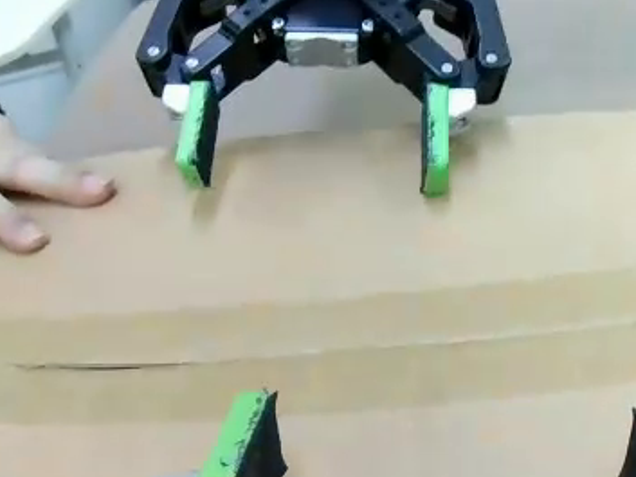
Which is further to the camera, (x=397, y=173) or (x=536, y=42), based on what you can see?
(x=536, y=42)

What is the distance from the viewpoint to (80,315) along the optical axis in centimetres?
24.2

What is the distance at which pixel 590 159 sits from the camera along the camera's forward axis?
0.858 feet

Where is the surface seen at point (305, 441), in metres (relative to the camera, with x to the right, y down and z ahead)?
(-0.005, 0.057, 0.176)

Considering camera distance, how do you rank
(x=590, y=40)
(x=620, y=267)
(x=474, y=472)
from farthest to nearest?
1. (x=590, y=40)
2. (x=620, y=267)
3. (x=474, y=472)

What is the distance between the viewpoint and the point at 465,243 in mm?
236

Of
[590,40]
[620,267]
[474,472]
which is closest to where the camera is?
[474,472]

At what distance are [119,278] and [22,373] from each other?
0.06 metres

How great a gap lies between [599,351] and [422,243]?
78 mm

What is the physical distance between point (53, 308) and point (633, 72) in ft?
1.60

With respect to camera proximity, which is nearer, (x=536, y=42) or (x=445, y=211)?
(x=445, y=211)

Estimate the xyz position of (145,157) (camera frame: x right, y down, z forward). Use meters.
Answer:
(-0.086, -0.040, 0.315)

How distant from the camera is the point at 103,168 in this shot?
0.32m

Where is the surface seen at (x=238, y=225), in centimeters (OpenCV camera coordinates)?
(-3.3, -0.5, 26.5)

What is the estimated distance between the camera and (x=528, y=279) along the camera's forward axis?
0.715ft

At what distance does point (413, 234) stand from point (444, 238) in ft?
0.04

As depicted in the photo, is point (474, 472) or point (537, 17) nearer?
point (474, 472)

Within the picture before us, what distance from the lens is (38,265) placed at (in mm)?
269

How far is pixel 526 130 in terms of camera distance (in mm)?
282

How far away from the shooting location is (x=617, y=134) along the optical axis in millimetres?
272

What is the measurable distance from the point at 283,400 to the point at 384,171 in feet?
0.40

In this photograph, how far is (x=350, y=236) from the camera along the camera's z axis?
248 millimetres

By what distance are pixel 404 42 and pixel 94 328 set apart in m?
0.17
